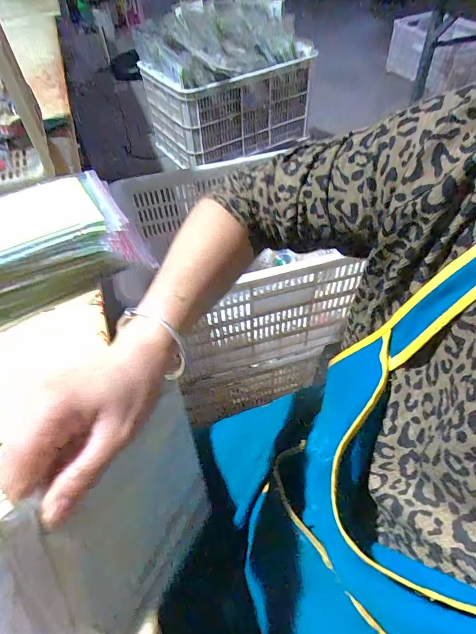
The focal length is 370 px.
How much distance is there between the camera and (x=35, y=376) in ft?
1.425

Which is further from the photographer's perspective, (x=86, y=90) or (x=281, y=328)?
(x=86, y=90)

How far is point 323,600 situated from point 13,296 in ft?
1.636

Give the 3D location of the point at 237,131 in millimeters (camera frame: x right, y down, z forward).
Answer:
(-3, -721, 1444)

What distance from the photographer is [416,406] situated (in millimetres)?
266

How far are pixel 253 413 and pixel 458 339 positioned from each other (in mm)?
410

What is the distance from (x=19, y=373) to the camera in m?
0.434

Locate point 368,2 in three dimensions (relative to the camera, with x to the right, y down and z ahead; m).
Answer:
(0.730, -1.766, 2.085)

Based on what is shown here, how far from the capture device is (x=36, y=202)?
0.572 metres

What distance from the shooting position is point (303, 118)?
1.619m

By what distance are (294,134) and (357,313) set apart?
1.524m

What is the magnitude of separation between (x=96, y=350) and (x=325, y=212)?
1.020 feet

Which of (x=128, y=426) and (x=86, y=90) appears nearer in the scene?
(x=128, y=426)

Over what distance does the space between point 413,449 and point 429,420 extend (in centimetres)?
2.9

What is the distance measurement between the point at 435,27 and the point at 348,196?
2.494m

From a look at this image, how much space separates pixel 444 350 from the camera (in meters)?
0.240

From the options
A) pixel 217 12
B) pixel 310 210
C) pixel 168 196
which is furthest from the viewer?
pixel 217 12

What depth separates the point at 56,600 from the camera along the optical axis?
0.689 feet

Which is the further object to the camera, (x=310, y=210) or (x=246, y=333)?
(x=246, y=333)

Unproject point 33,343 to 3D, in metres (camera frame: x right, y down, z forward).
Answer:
(-0.253, 0.033, 0.459)

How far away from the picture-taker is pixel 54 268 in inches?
18.92

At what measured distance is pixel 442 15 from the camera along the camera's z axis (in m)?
2.016

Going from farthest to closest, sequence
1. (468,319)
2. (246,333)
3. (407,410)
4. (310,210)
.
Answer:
(246,333) → (310,210) → (407,410) → (468,319)
